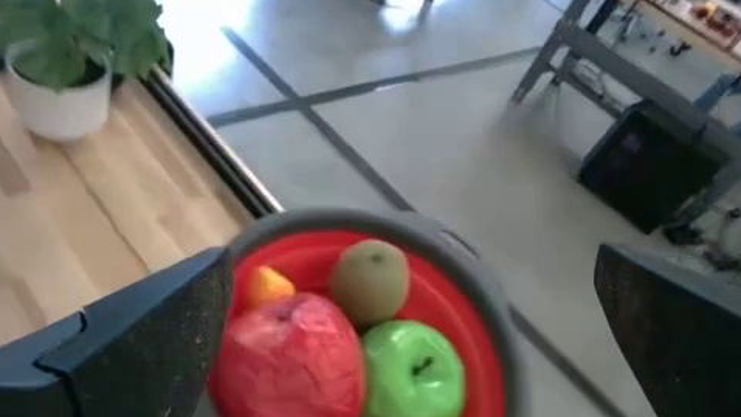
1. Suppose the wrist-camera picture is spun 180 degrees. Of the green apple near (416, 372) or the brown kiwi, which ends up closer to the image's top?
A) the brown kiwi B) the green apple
B) the green apple
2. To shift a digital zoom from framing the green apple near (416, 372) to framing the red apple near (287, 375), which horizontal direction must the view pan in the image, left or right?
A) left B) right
A) left
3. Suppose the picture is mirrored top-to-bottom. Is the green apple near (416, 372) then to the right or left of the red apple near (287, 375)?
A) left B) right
B) right
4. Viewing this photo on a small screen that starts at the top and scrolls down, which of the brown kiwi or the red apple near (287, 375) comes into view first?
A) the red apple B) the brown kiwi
B) the brown kiwi
